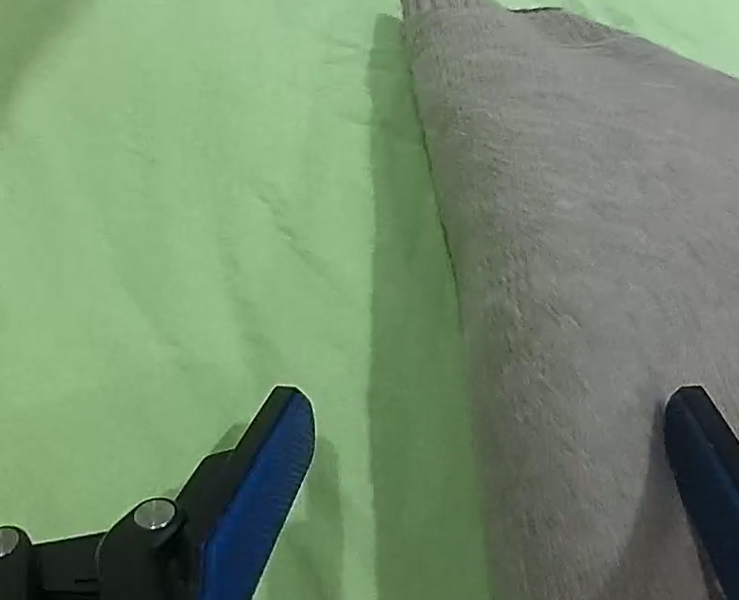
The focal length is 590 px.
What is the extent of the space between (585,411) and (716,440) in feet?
0.086

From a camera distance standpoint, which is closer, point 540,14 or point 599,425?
point 599,425

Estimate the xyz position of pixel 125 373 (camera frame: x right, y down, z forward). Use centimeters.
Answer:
(-6.5, 2.0, 14.6)

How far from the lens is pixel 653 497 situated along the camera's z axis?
0.096 metres

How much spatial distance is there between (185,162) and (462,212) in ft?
0.282

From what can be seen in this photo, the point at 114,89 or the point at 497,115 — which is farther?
the point at 114,89

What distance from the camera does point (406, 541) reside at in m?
0.141

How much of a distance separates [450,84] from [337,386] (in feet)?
0.292

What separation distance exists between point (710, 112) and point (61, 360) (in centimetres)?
21.1

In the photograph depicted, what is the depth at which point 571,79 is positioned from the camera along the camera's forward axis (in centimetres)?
16.4

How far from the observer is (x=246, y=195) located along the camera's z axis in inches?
6.67

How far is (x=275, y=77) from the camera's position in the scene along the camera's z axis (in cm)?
18.6

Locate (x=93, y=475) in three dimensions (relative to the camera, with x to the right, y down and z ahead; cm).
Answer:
(-7.2, 4.5, 13.4)

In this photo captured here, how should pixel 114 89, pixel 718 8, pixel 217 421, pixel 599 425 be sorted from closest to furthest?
1. pixel 599 425
2. pixel 217 421
3. pixel 114 89
4. pixel 718 8

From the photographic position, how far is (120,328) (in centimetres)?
14.9

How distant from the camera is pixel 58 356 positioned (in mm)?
143

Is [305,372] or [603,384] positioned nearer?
[603,384]

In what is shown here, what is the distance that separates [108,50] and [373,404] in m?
0.148

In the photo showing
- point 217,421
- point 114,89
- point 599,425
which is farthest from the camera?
point 114,89

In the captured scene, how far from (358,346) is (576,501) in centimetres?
7.7

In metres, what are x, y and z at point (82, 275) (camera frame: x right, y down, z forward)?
(-0.081, -0.005, 0.152)

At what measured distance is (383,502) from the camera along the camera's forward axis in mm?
145

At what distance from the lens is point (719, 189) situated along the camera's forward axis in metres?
0.146
